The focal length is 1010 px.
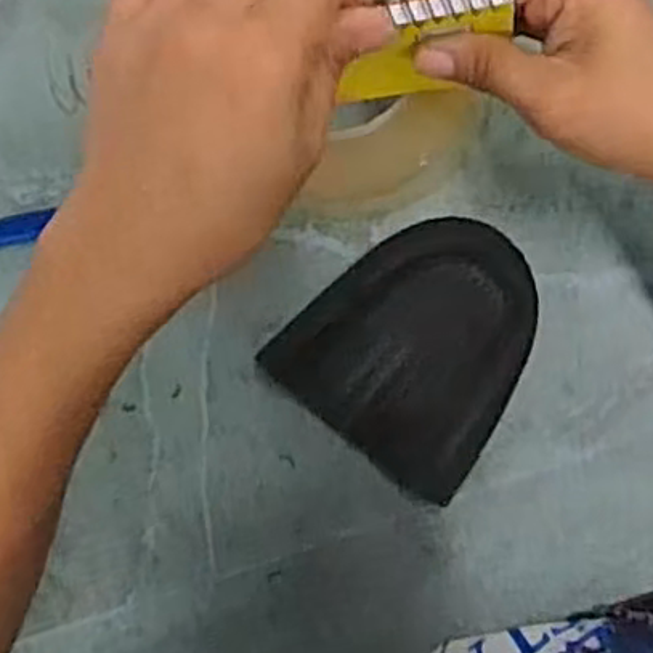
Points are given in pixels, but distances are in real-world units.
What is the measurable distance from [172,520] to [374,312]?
5.33 inches

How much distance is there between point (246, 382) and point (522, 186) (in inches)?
6.03

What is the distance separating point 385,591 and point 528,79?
0.239 metres

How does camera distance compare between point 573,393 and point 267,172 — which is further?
point 573,393

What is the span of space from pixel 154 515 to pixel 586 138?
26.4 cm

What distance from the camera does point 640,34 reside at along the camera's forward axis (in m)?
0.322

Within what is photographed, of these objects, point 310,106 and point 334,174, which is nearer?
point 310,106

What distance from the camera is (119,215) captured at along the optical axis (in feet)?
0.947

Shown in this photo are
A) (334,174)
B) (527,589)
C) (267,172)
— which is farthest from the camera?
(527,589)

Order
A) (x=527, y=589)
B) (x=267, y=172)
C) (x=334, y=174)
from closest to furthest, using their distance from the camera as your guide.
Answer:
(x=267, y=172) < (x=334, y=174) < (x=527, y=589)

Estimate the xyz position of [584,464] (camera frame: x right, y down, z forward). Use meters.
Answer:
(0.113, 0.060, 0.440)

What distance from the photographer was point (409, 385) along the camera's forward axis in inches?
17.27

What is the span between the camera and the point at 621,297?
43.4 cm

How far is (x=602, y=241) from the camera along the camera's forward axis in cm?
43.7

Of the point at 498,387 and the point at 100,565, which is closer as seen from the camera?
the point at 498,387

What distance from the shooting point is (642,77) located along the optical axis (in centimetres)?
32.3

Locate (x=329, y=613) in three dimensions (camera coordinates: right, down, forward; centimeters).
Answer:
(0.2, 12.8, 46.2)

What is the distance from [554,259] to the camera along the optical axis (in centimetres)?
44.1

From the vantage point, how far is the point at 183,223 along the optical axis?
28.7 centimetres

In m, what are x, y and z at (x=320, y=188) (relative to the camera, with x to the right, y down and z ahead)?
(-0.003, -0.055, 0.405)

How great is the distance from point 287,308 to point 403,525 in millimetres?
110

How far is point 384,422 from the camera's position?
1.464ft

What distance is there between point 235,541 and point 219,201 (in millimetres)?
226
